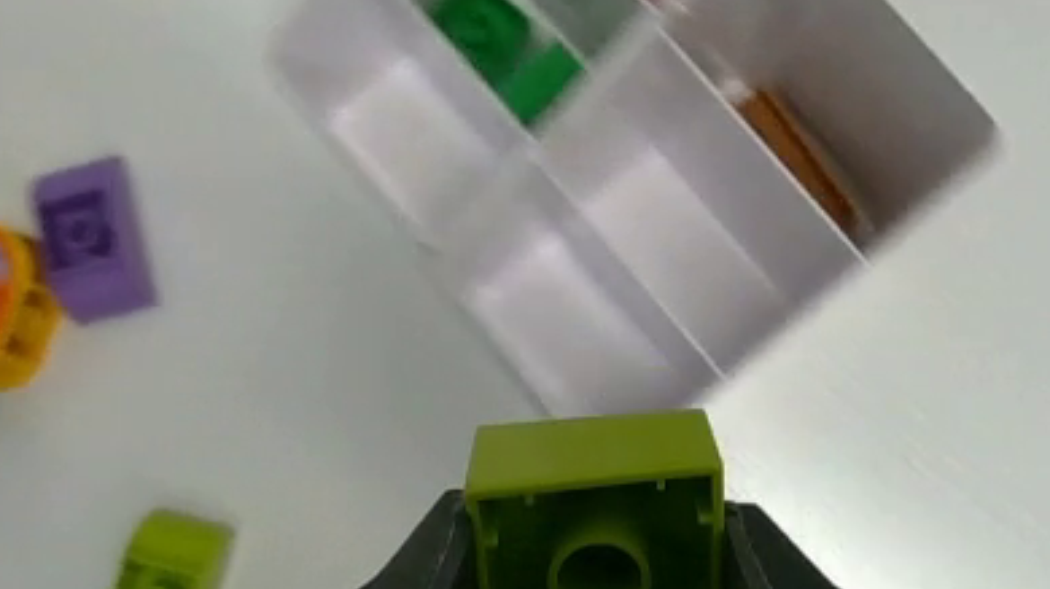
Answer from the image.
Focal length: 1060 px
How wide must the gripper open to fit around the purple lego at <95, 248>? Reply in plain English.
The real-world width of the purple lego at <95, 248> is close to 37 millimeters.

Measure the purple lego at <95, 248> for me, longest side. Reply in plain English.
Taking its longest dimension, the purple lego at <95, 248> measures about 58 millimeters.

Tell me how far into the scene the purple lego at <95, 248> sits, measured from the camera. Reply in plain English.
From the lens, the purple lego at <95, 248> is about 406 millimeters away.

